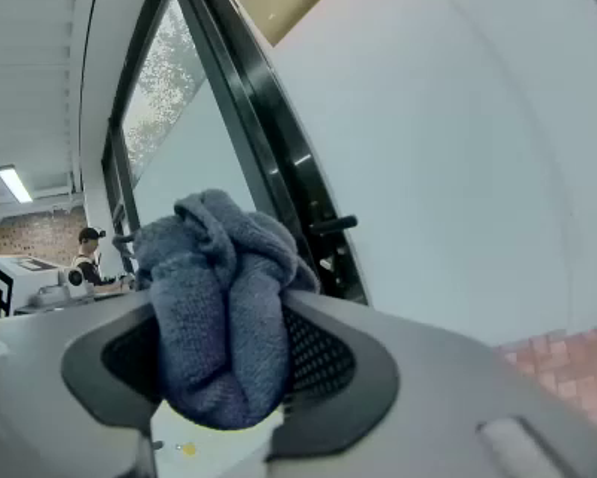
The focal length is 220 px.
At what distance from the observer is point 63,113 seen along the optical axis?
3.859ft

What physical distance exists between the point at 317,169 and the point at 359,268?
0.825ft

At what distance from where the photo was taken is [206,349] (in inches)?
3.14

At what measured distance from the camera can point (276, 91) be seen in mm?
505

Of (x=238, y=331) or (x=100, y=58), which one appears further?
(x=100, y=58)

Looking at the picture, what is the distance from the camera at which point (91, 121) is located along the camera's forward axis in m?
1.392

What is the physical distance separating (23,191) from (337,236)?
363.0 centimetres

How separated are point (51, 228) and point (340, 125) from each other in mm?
4426

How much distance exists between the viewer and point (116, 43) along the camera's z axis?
0.838 metres

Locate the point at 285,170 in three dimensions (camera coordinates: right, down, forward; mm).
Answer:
(-29, -171, 554)

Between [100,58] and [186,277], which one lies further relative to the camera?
[100,58]

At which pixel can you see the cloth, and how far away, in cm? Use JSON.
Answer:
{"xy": [222, 311], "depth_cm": 8.8}

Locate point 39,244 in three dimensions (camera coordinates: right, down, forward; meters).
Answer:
(-3.973, 0.418, 2.125)

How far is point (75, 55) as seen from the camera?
716 millimetres

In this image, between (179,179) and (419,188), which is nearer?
(419,188)

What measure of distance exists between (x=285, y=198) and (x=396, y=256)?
28.6 cm

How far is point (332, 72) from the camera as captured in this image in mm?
431

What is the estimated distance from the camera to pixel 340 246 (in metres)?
0.550
